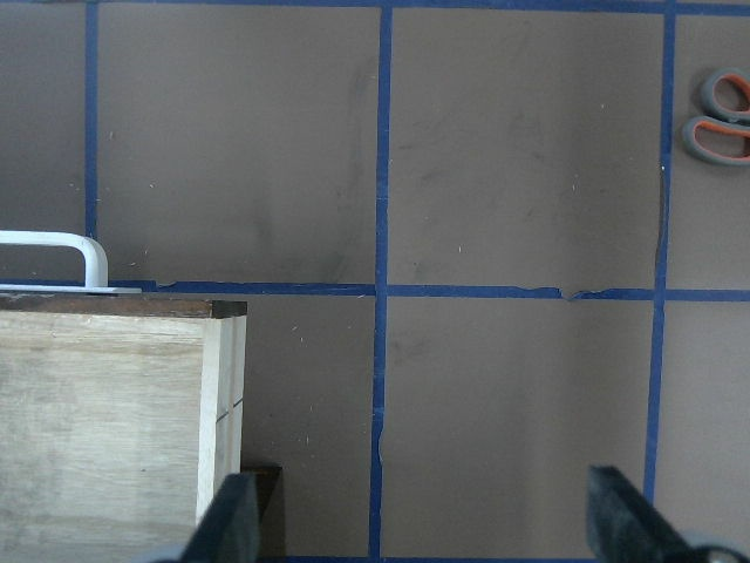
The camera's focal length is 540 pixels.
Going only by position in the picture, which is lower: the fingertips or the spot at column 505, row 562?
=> the spot at column 505, row 562
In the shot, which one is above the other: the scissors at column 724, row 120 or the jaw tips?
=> the scissors at column 724, row 120
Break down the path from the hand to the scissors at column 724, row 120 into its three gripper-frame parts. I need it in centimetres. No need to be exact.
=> right: 27, up: 16, forward: 31
